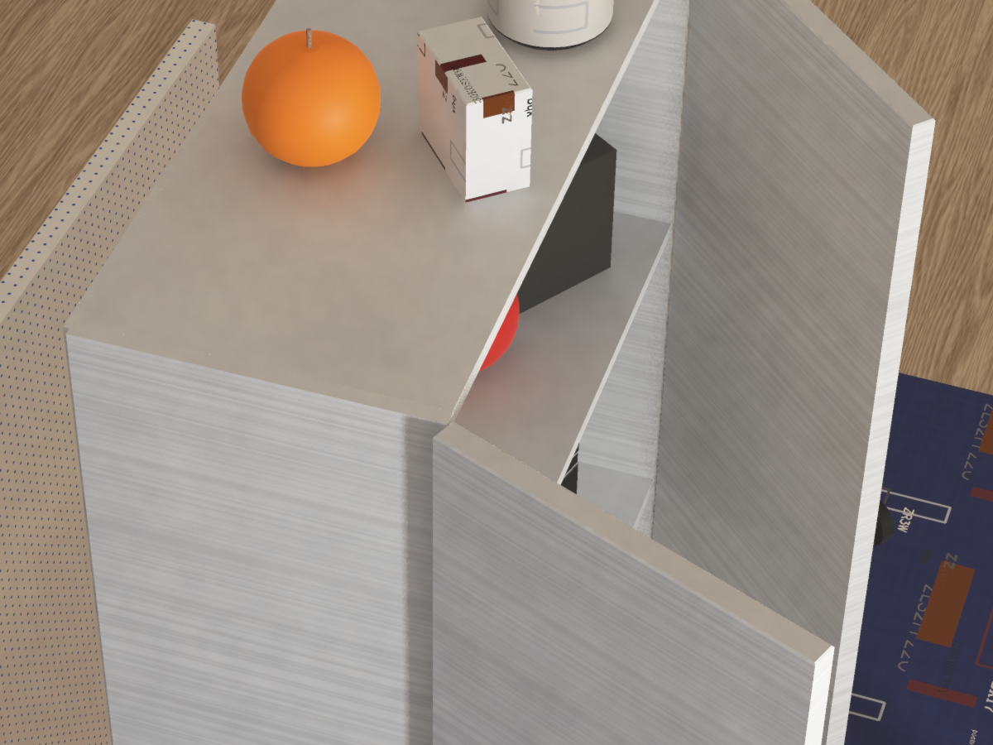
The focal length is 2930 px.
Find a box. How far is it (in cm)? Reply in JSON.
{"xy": [474, 108], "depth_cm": 138.8}
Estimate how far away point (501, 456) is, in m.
1.297
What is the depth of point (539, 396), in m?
1.641
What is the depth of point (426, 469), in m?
1.335
